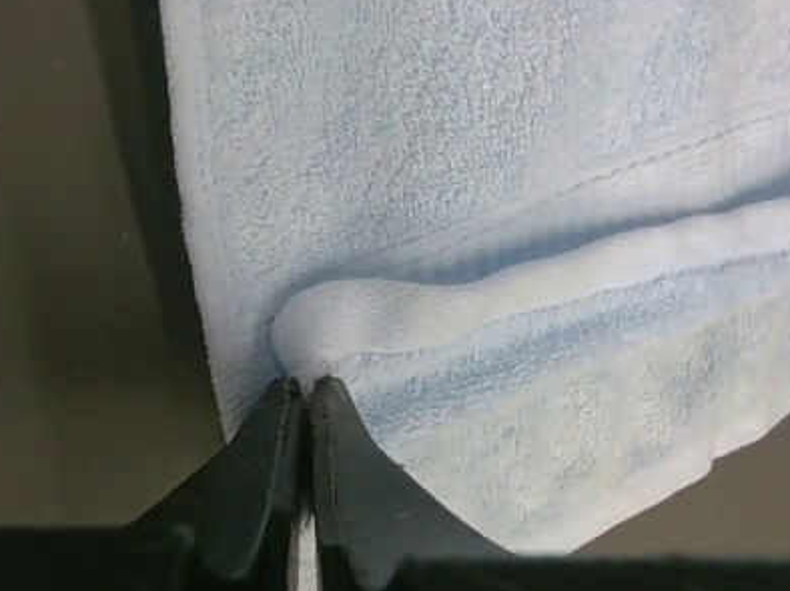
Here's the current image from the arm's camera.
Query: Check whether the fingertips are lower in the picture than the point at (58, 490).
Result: No.
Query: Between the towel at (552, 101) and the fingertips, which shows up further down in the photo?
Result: The fingertips are further down in the photo.
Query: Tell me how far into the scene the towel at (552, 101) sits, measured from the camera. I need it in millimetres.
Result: Approximately 171 millimetres.
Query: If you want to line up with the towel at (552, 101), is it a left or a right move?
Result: Hmm, right.
